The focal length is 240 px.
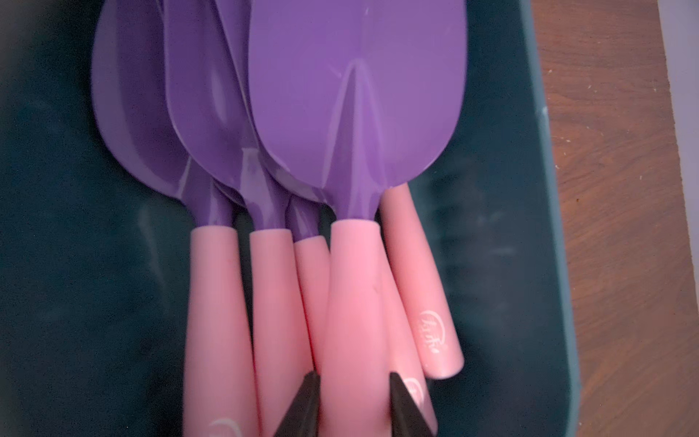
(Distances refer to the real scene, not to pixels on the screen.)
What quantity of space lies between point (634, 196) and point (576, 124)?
3.90 inches

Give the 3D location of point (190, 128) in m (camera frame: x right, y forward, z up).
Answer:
(-0.058, 0.089, 0.037)

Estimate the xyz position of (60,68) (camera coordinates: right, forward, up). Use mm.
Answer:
(-103, 87, 56)

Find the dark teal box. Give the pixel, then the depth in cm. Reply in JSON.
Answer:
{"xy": [544, 189], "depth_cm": 10.1}

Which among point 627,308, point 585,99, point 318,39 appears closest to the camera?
point 318,39

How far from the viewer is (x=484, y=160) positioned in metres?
0.120

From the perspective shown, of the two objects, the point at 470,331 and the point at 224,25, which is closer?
the point at 224,25

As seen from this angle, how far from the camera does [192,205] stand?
101mm

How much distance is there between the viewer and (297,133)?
8.9cm

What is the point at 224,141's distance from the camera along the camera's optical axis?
95 mm

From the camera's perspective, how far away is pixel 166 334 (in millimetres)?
106

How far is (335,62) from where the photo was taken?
3.29 inches

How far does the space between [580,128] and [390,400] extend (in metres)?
0.246

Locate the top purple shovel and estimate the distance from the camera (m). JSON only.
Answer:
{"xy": [356, 113], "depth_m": 0.086}

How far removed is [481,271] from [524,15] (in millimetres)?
105

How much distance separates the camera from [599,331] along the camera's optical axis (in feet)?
0.680

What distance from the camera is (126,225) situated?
102 millimetres

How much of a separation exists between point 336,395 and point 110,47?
0.136 metres

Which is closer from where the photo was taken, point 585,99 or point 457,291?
point 457,291
